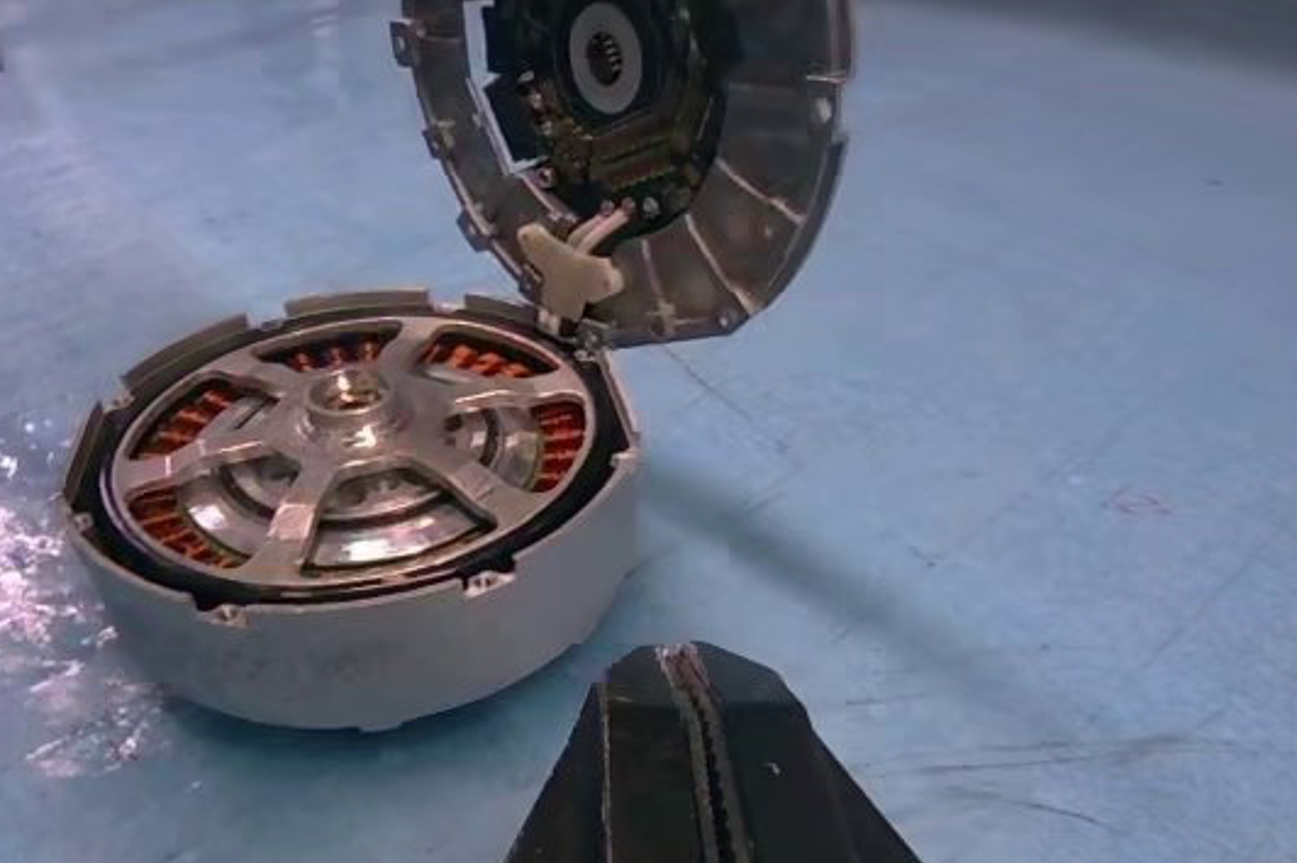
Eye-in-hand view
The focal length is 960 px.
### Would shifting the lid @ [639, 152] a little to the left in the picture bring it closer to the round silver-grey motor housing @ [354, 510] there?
Yes.

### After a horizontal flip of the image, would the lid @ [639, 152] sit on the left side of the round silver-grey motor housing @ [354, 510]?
Yes.

